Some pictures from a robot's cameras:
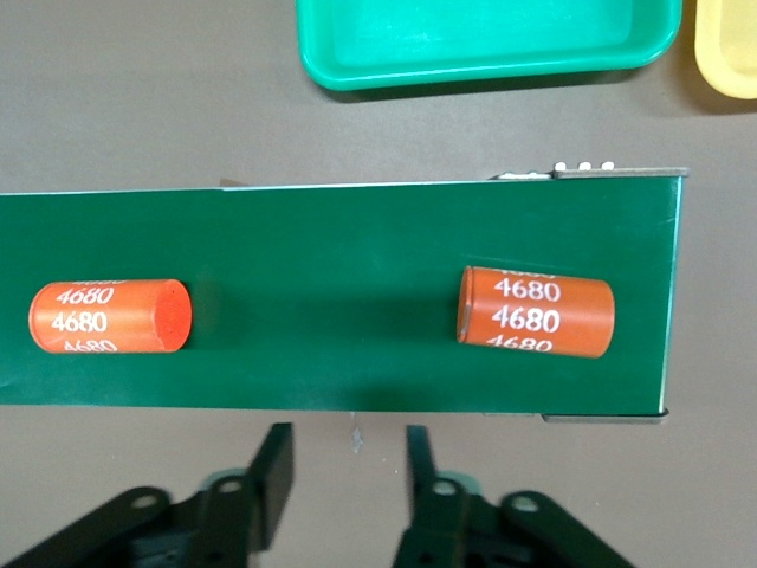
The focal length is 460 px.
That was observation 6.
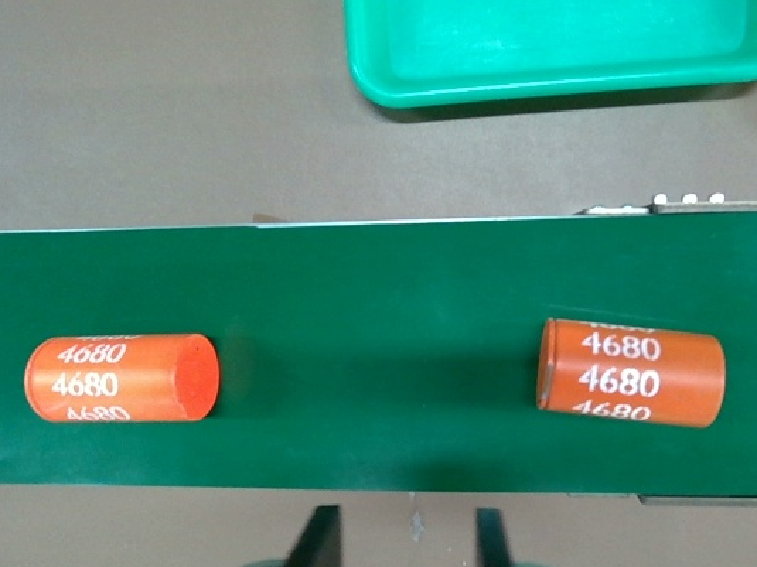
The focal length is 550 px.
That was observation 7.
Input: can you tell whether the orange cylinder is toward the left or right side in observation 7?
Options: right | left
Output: left
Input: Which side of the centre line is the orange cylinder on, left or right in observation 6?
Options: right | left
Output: left
